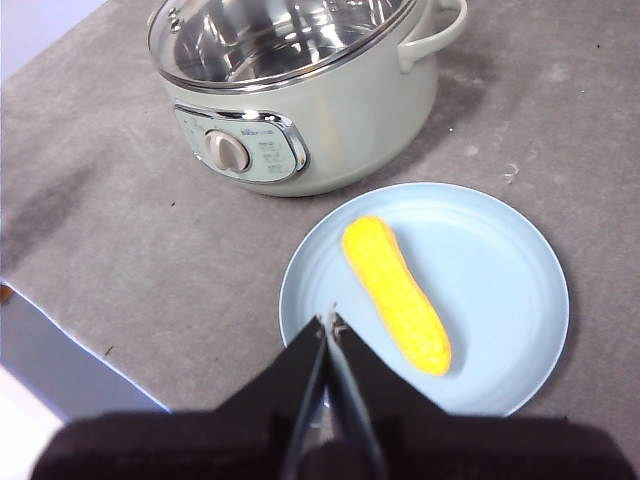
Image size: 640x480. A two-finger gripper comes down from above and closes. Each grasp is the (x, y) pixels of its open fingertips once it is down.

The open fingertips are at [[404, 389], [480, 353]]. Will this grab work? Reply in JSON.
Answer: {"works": false, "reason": "slips"}

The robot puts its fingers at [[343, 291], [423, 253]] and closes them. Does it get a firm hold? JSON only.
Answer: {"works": true}

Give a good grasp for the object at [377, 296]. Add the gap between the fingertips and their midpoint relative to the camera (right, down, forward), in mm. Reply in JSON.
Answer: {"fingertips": [[363, 316], [429, 281]], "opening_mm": 57, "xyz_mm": [52, 45, 340]}

